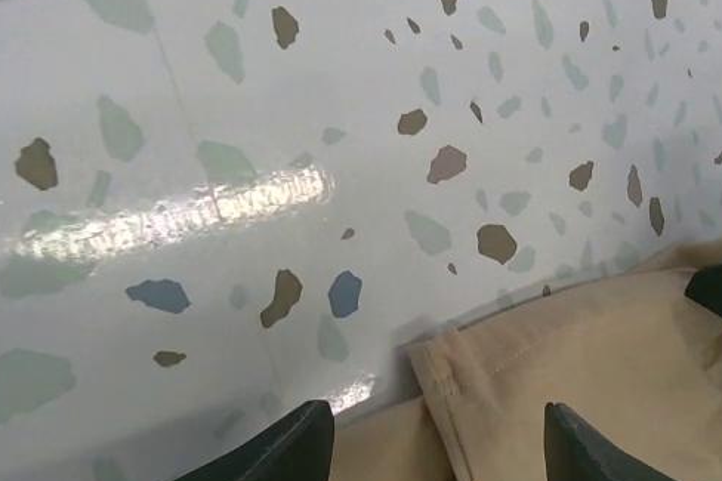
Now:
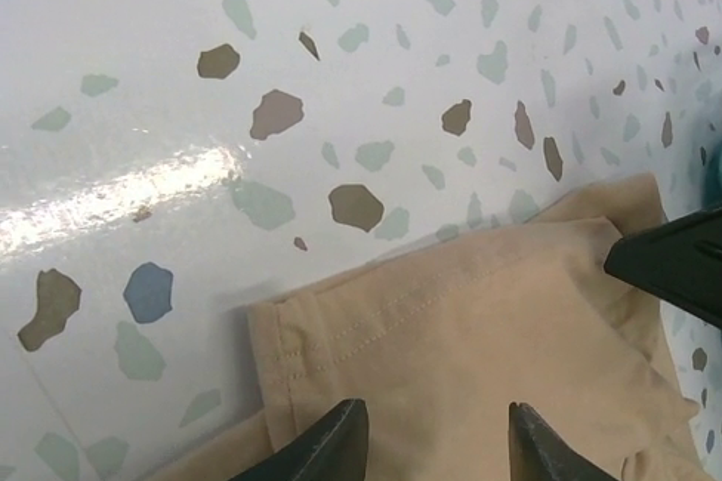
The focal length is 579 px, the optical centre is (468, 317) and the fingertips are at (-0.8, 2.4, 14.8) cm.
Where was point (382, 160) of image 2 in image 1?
[520, 207]
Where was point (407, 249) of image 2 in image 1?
[531, 280]
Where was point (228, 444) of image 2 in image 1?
[379, 428]
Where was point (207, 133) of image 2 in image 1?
[398, 176]
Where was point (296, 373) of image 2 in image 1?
[452, 391]
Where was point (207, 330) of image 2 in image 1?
[379, 329]
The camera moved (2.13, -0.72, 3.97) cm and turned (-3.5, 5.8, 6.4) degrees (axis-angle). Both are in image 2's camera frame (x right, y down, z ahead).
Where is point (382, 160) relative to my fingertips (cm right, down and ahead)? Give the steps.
Match in image 1: (520, 207)
Lens distortion: small
Without the rotation = (520, 207) rotated by (3.5, -5.8, -6.4) degrees = (447, 168)
Parallax in x = 447 - 382 = 65 px
Pixels from centre = 447 - 468 = -21 px
Depth = (focal length * move right - pixels from centre * move ahead) / parallax = (579 * 2.13 - (-21) * 3.97) / 65 = (1233.27 - (-83.37)) / 65 = 1316.64 / 65 = 20.3 cm
Right of the camera = (x - centre x) * depth / focal length = (382 - 468) * 20.3 / 579 = -3.0 cm
Down from the camera = (y - centre y) * depth / focal length = (160 - 317) * 20.3 / 579 = -5.5 cm
Offset = (right, down, depth) - fingertips = (-3.0, -5.5, 20.3) - (-0.8, 2.4, 14.8) = (-2.2, -7.9, 5.5) cm
Is that point where the fingertips would close? no
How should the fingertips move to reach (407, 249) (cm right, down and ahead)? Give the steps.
Match in image 1: (531, 280)
Lens distortion: small
Without the rotation = (531, 280) rotated by (3.5, -5.8, -6.4) degrees = (466, 241)
Parallax in x = 466 - 407 = 59 px
Pixels from centre = 466 - 468 = -2 px
Depth = (focal length * move right - pixels from centre * move ahead) / parallax = (579 * 2.13 - (-2) * 3.97) / 59 = (1233.27 - (-7.94)) / 59 = 1241.21 / 59 = 21.0 cm
Right of the camera = (x - centre x) * depth / focal length = (407 - 468) * 21.0 / 579 = -2.2 cm
Down from the camera = (y - centre y) * depth / focal length = (249 - 317) * 21.0 / 579 = -2.5 cm
Offset = (right, down, depth) - fingertips = (-2.2, -2.5, 21.0) - (-0.8, 2.4, 14.8) = (-1.4, -4.9, 6.2) cm
Is that point where the fingertips would close? no
